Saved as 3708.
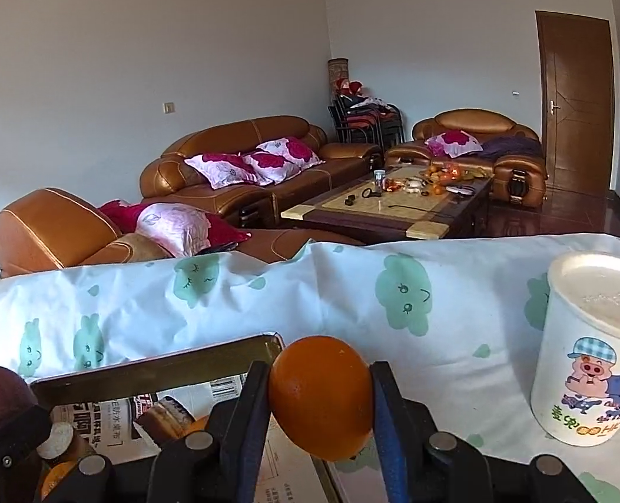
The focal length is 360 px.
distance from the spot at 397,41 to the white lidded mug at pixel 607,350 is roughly 4.57 m
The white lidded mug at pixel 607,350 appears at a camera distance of 0.13 m.
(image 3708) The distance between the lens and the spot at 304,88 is 3.93 m.
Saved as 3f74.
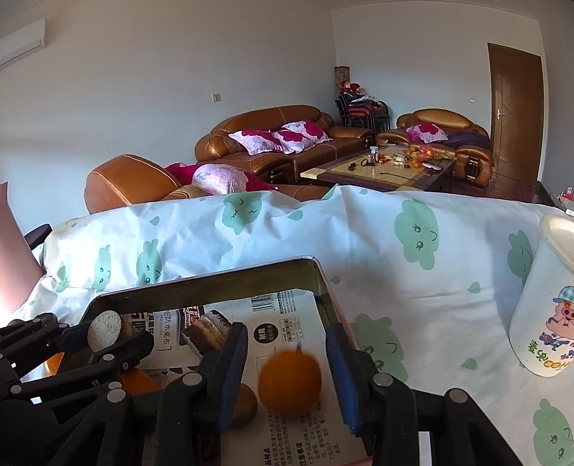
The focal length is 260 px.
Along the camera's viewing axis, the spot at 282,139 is 2.53 m out.
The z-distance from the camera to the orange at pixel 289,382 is 0.11 m.
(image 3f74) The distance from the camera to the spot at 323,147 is 2.70 m.
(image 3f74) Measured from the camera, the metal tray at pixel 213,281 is 0.20 m away.
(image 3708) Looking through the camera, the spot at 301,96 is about 3.90 m away.
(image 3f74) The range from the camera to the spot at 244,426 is 0.12 m.
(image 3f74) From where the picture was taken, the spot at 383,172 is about 1.56 m away.
